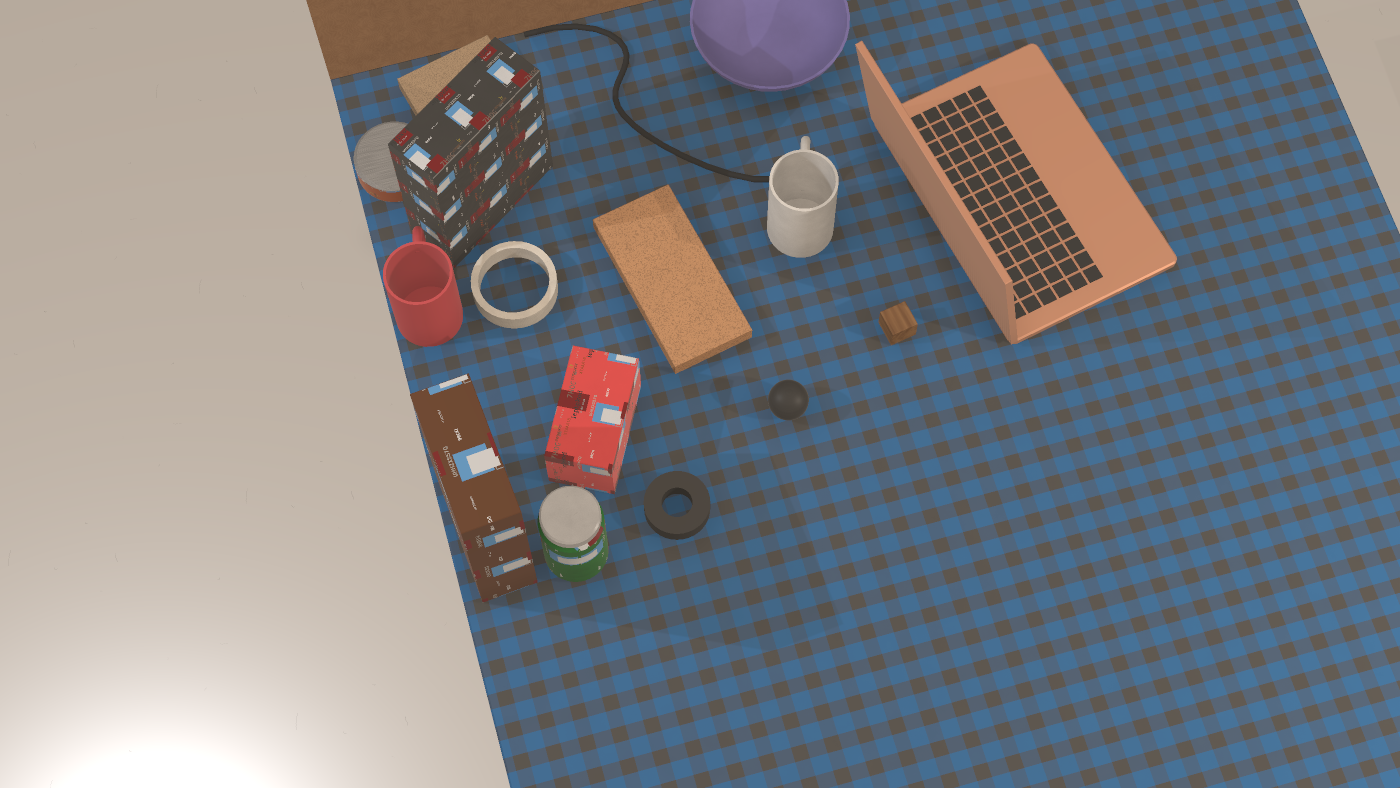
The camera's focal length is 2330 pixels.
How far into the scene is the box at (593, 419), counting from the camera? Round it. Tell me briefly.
The camera is 2.4 m from the box at (593, 419).
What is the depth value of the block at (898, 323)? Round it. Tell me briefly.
Depth: 2.5 m.
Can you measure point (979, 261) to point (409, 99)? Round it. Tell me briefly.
They're about 0.7 m apart.
